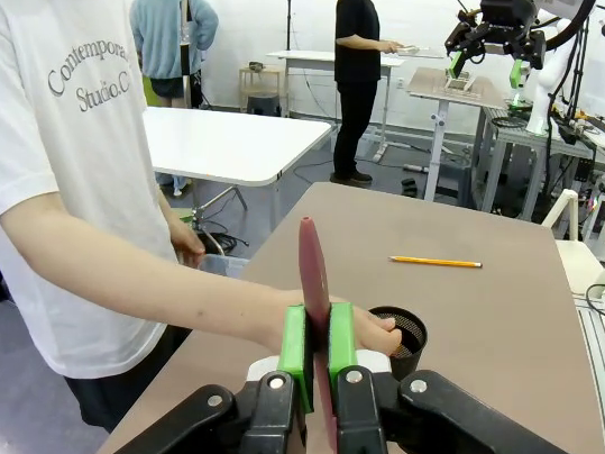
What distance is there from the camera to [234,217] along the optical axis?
2.699 meters

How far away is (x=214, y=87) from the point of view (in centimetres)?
461.5

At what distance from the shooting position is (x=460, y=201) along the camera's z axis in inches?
103.34

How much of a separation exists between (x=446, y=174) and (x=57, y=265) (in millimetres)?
2859

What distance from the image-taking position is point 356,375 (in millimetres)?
110

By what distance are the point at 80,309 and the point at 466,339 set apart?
0.567m

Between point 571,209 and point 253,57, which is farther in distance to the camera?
point 253,57

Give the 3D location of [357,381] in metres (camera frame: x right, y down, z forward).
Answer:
(0.015, 0.043, 0.108)

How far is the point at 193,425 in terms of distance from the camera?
0.311 ft

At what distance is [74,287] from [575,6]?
2.634 feet

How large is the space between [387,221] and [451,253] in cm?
16.1

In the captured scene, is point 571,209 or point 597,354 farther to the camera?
point 571,209

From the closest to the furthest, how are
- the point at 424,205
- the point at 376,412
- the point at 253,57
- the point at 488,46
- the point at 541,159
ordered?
1. the point at 376,412
2. the point at 488,46
3. the point at 424,205
4. the point at 541,159
5. the point at 253,57

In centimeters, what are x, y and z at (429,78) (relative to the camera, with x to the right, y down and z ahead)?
(87.0, -102.7, 258.9)

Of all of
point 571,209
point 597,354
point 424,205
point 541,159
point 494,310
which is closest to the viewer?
point 494,310

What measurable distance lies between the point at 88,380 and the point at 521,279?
2.619ft

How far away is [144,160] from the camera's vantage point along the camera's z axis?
0.593m

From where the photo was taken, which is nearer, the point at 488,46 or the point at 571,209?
the point at 488,46

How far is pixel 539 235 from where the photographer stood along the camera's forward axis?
2.723 ft

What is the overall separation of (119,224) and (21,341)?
1.667 metres

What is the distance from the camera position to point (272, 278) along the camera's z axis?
686 mm

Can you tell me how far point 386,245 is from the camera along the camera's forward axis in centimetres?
78.3

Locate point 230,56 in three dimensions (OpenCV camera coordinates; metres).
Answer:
(-0.837, -1.949, 4.362)
